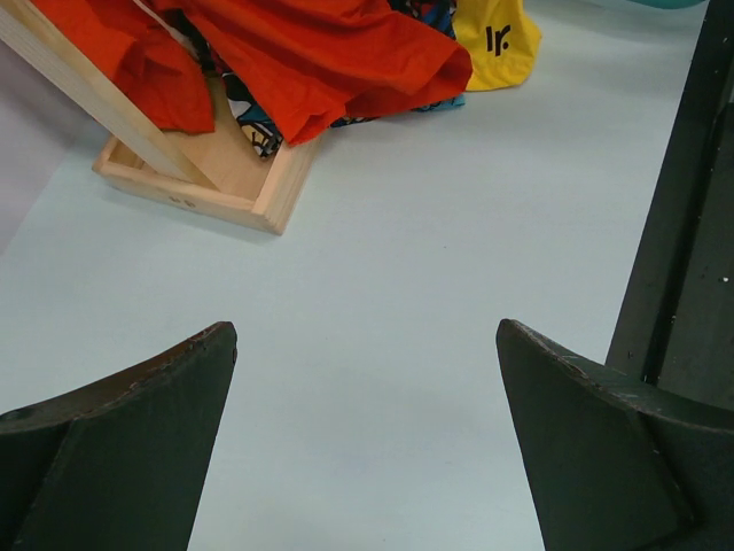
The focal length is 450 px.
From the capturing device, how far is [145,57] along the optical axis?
513 millimetres

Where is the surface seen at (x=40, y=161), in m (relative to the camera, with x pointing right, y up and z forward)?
(-0.431, 0.153, 0.578)

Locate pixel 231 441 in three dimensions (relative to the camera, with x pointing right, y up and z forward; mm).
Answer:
(-137, -158, 435)

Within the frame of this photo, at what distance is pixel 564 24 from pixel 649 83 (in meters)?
0.120

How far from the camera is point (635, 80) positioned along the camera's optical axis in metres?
0.470

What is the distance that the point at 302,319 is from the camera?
0.460 metres

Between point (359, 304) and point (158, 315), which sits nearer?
point (359, 304)

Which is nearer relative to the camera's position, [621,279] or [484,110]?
[621,279]

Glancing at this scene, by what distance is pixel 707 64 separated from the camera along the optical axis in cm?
46.3

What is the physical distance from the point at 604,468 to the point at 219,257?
1.561 feet

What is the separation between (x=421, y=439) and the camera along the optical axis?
0.402 metres

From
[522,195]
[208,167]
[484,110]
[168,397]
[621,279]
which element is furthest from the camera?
[208,167]

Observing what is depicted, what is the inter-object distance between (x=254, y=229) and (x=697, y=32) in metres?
0.523

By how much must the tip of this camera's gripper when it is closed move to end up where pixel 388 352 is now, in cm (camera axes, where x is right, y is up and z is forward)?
(1.8, -5.3, 28.3)

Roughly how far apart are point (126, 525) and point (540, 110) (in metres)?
0.513

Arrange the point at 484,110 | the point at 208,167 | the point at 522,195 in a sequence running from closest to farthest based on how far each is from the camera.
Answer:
the point at 522,195 → the point at 484,110 → the point at 208,167

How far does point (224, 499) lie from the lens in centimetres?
41.9

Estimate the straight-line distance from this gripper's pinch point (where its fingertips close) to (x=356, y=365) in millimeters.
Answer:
293

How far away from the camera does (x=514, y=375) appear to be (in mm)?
132

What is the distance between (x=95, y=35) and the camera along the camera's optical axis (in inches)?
17.78

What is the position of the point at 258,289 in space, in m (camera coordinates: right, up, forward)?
(-0.120, -0.012, 0.481)

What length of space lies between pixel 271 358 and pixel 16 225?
409mm

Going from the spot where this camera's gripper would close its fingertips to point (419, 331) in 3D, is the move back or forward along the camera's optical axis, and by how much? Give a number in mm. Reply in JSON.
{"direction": "forward", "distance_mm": 284}

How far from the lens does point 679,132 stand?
0.447 metres

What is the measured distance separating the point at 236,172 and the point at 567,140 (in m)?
0.369

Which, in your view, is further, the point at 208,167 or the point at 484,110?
the point at 208,167

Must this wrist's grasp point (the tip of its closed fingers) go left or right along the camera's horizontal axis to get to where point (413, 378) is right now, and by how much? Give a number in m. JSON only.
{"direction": "right", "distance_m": 0.042}
